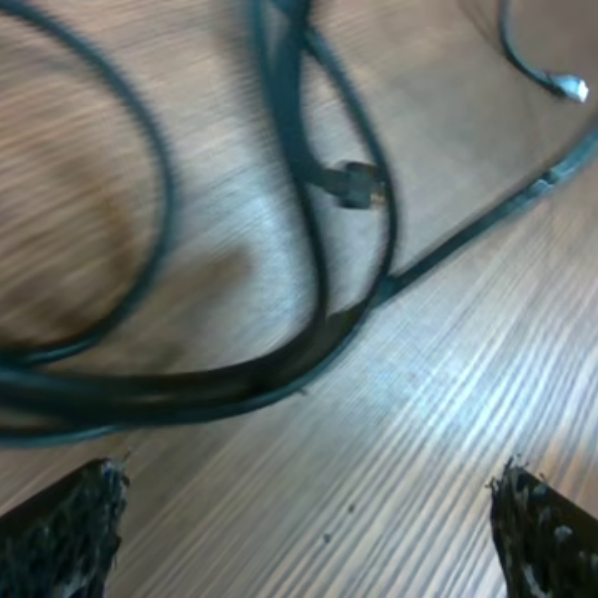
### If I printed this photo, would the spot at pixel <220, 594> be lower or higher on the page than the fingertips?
lower

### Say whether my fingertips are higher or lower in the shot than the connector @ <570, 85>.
lower

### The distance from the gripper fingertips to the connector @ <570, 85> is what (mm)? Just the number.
428

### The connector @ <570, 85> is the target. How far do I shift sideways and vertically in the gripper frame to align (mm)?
198 right, 39 up

